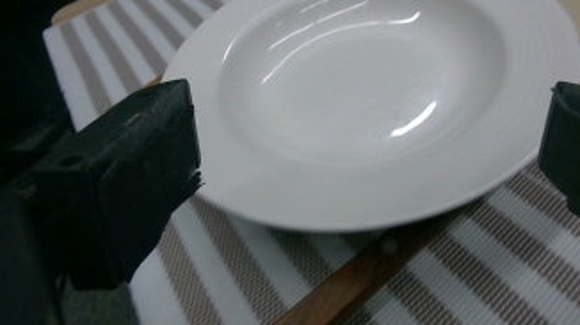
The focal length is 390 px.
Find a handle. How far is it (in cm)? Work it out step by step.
Location: (344, 285)
Endpoints: (355, 255), (382, 286)
Size in the image = √((382 - 355)² + (286 - 255)²) = 41 px
Actual size ≈ 1.5 cm
Depth = focal length × actual size / size in the image = 390 × 1.5 / 41 = 14.3 cm
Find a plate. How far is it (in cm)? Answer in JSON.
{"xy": [376, 79], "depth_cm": 22.2}
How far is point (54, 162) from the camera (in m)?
0.060
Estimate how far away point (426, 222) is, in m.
0.162
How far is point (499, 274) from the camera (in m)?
0.143
